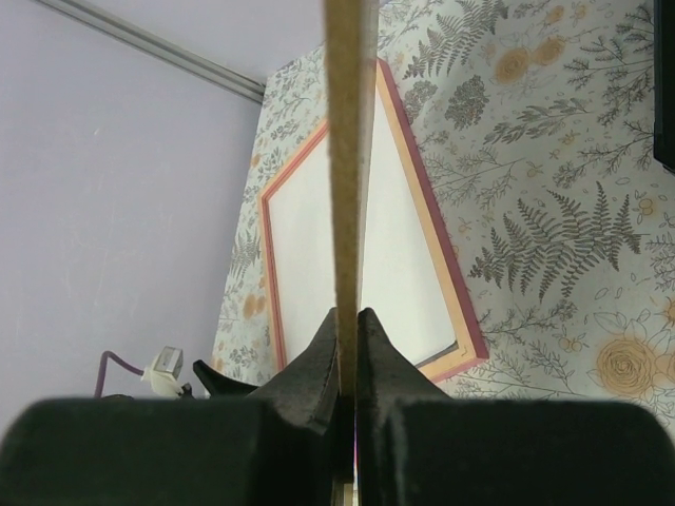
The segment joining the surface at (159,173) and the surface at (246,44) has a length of 293 mm.
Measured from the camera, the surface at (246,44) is 855 mm away.
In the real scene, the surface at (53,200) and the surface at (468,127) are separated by 691 mm, point to point.
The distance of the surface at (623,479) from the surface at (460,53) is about 573 mm.
